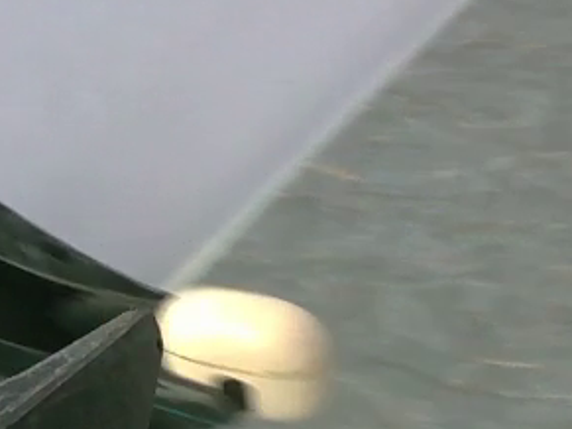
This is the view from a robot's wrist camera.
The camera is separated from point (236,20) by 76 centimetres.
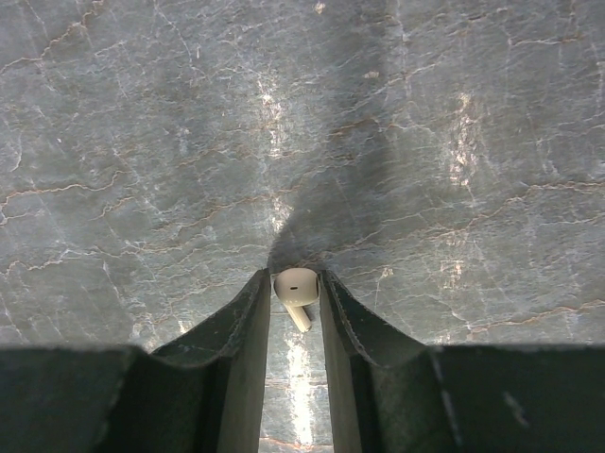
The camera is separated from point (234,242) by 15 centimetres.
